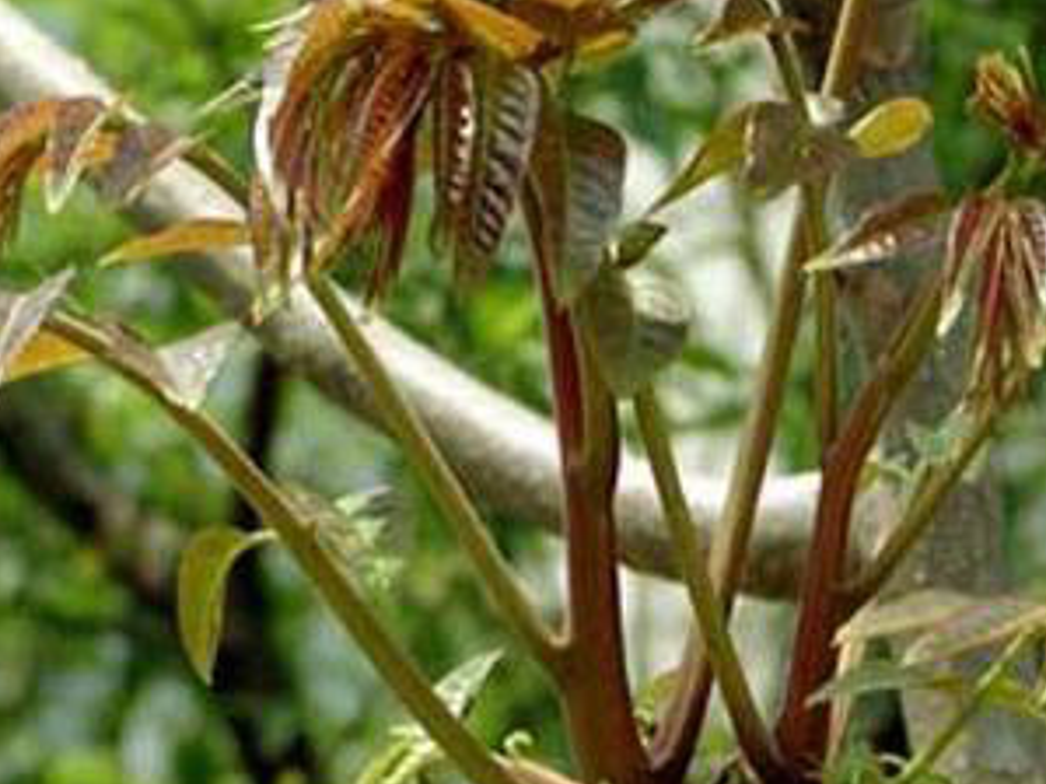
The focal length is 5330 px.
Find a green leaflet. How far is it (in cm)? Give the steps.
Pixel: (208, 589)
Endpoints: (194, 670), (222, 526)
Apparent size = √((222 − 194)² + (670 − 526)²) = 147 px
Real size ≈ 2.8 cm
Depth = focal length × real size ÷ apparent size = 5330 × 2.8 ÷ 147 = 101.5 cm
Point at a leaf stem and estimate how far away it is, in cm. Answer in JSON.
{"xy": [788, 309], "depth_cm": 100.5}
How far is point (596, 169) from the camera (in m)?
0.920
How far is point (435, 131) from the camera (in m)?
0.901
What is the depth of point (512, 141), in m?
0.899
